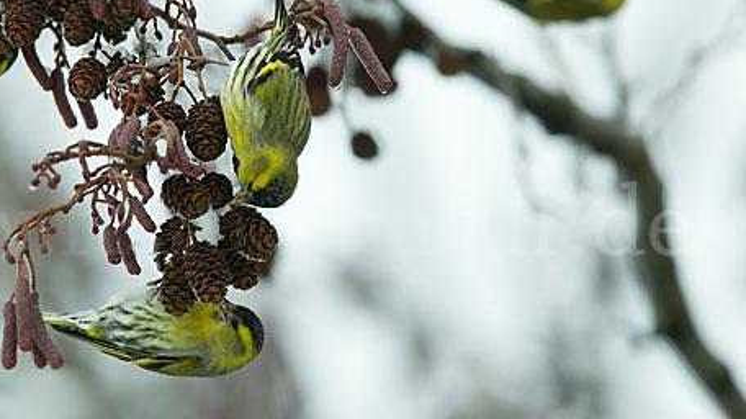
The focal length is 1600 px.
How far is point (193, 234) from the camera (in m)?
0.757
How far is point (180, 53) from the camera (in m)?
0.769
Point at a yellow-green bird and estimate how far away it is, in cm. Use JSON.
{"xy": [167, 334], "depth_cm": 81.6}
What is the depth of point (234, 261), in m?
0.762
